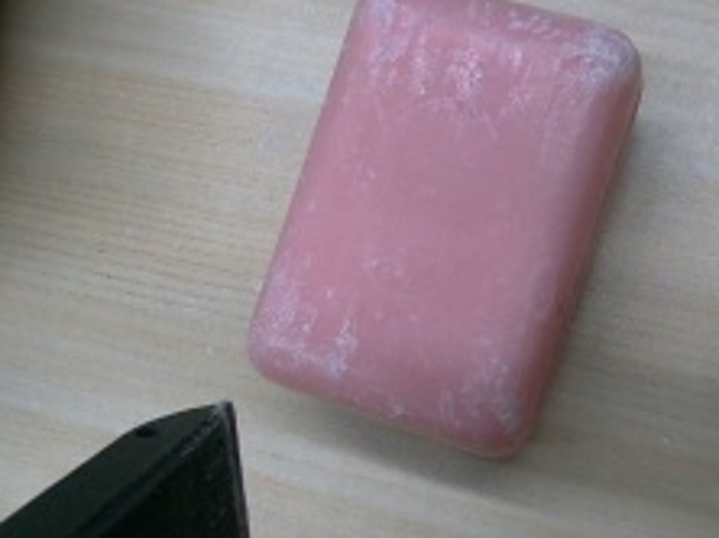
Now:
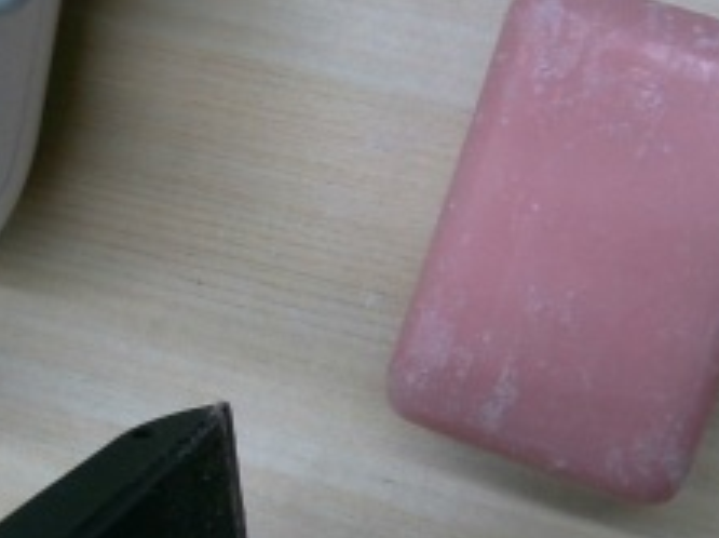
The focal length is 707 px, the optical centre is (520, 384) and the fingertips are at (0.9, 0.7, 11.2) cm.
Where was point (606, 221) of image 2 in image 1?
[434, 184]
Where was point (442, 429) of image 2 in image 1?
[295, 384]
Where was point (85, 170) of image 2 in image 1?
[5, 177]
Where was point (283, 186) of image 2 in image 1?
[185, 187]
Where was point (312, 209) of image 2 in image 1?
[210, 206]
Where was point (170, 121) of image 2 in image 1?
[86, 133]
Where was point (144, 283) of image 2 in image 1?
[56, 278]
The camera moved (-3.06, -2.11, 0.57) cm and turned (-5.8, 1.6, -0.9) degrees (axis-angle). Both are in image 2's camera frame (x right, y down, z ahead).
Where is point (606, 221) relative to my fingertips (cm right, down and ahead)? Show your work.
Match in image 1: (434, 184)
Lens distortion: small
Without the rotation = (434, 184) rotated by (5.8, -1.6, 0.9) degrees = (414, 102)
Parallax in x = 414 − 606 = -192 px
Pixels from centre = 414 − 520 = -106 px
Depth = (focal length × move right − pixels from centre × move ahead) / parallax = (707 × (-3.06) − (-106) × 0.57) / (-192) = (-2163.42 − (-60.42)) / (-192) = -2103 / (-192) = 11.0 cm
Right of the camera = (x − centre x) × depth / focal length = (606 − 520) × 11.0 / 707 = 1.3 cm
Down from the camera = (y − centre y) × depth / focal length = (221 − 384) × 11.0 / 707 = -2.5 cm
From the fingertips = (right, down, depth) − fingertips = (1.3, -2.5, 11.0) − (0.9, 0.7, 11.2) = (0.4, -3.2, -0.2) cm
Between the fingers? no
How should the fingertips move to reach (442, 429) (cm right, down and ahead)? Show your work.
Match in image 1: (295, 384)
Lens distortion: small
Without the rotation = (295, 384) rotated by (5.8, -1.6, 0.9) degrees = (272, 308)
Parallax in x = 272 − 442 = -170 px
Pixels from centre = 272 − 520 = -248 px
Depth = (focal length × move right − pixels from centre × move ahead) / parallax = (707 × (-3.06) − (-248) × 0.57) / (-170) = (-2163.42 − (-141.36)) / (-170) = -2022.06 / (-170) = 11.9 cm
Right of the camera = (x − centre x) × depth / focal length = (442 − 520) × 11.9 / 707 = -1.3 cm
Down from the camera = (y − centre y) × depth / focal length = (429 − 384) × 11.9 / 707 = 0.8 cm
From the fingertips = (right, down, depth) − fingertips = (-1.3, 0.8, 11.9) − (0.9, 0.7, 11.2) = (-2.2, 0.1, 0.7) cm
Between the fingers? maybe
